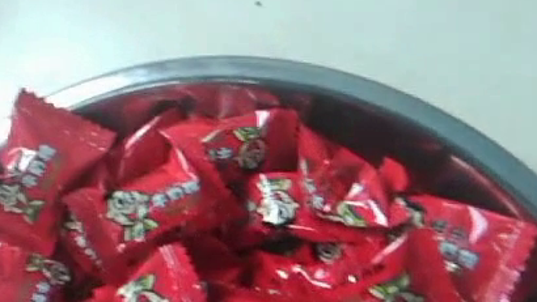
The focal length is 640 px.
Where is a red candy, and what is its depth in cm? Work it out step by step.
Position in the image: (54, 147)
Endpoints: (3, 230), (69, 112)
Span in pixels = sqrt((69 - 3)^2 + (230 - 112)^2) = 135 px
True span ≈ 4.2 cm
Depth = focal length * true span / span in pixels = 640 * 4.2 / 135 = 19.9 cm
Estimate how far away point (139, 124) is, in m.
0.20
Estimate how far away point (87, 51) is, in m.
0.25
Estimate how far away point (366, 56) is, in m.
0.22
